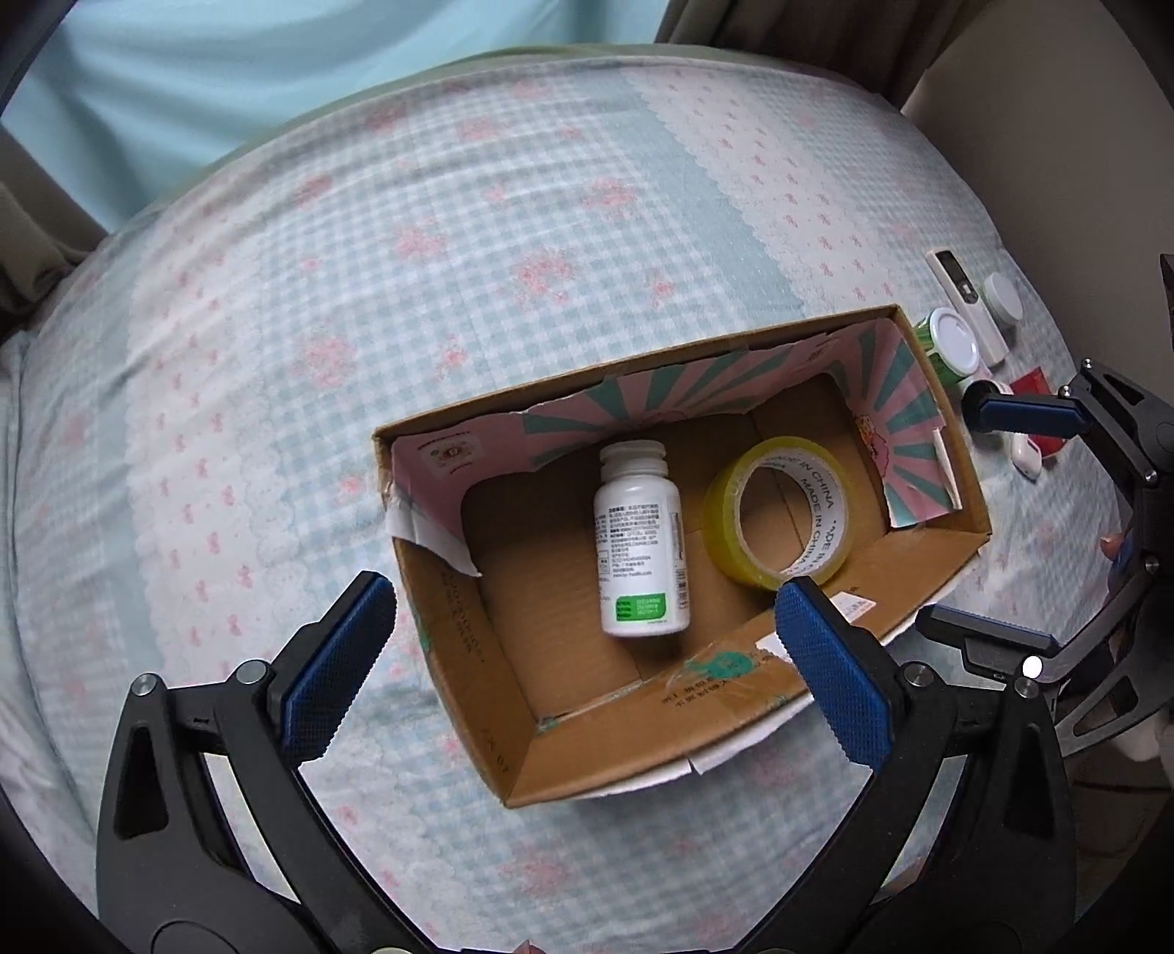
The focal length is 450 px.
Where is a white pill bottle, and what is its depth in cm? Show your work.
Location: (642, 543)
Edge pixels: (631, 440), (647, 636)
Span in pixels = √((647 − 631)² + (636 − 440)²) = 197 px
Actual span ≈ 10.7 cm
Depth = focal length × actual span ÷ span in pixels = 450 × 10.7 ÷ 197 = 24.4 cm
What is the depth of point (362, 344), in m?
0.289
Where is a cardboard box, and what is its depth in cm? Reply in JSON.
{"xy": [734, 697], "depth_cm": 17.8}
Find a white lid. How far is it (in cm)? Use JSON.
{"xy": [954, 341], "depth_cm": 29.7}
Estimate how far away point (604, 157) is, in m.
0.363
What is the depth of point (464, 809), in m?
0.214
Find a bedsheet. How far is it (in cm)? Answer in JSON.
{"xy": [367, 293], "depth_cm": 30.0}
